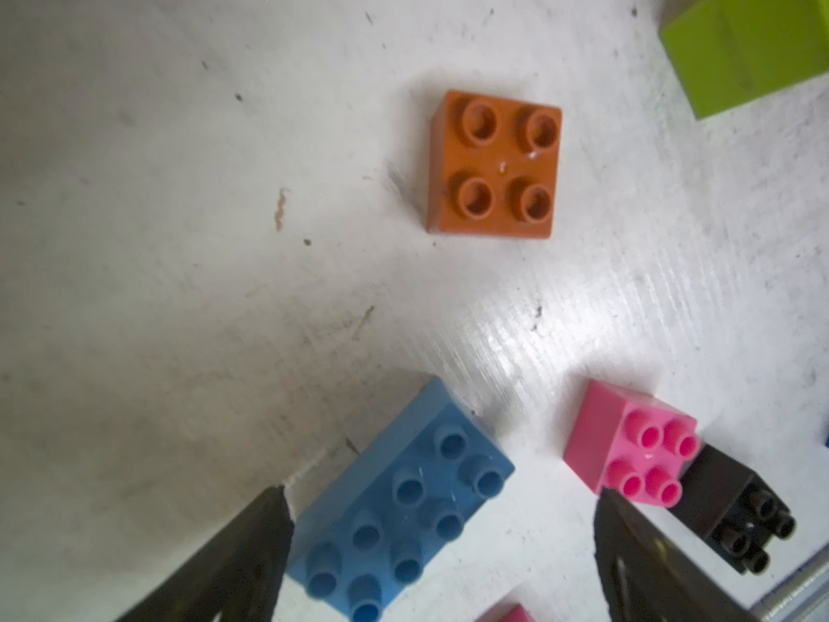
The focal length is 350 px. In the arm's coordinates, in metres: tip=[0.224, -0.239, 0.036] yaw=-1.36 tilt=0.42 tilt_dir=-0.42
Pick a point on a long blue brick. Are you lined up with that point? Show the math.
Long blue brick: pixel (404, 507)
Going straight down, the gripper lands at: (438, 498)
Offset right in the image ≈ -0.010 m
Offset up in the image ≈ 0.001 m
Image right, in the arm's axes = (cos(yaw), sin(yaw)) = (cos(-1.36), sin(-1.36)) = (0.209, -0.978)
Image up, in the arm's axes = (-sin(yaw), cos(yaw)) = (0.978, 0.209)
Move = offset right × image right + offset up × image up = -0.010 × (0.209, -0.978) + 0.001 × (0.978, 0.209) = (-0.001, 0.010) m
New position = tip + move = (0.224, -0.239) + (-0.001, 0.010) = (0.223, -0.229) m
Length of the move = √((-0.001)² + 0.010²) = 0.010 m
Lined up (within 0.02 m)? 0.010 < 0.02, so yes
